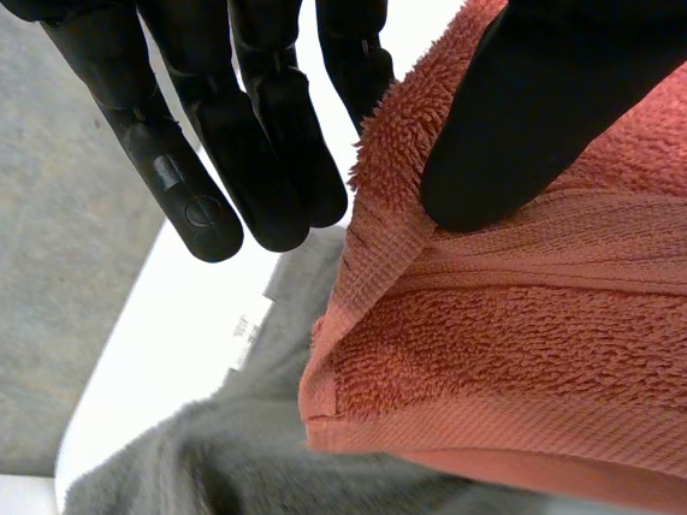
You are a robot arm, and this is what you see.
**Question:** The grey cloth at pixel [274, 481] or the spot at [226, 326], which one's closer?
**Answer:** the grey cloth at pixel [274, 481]

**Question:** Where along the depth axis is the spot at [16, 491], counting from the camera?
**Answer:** 45.1 cm

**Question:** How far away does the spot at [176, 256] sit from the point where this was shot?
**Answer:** 44.8 cm

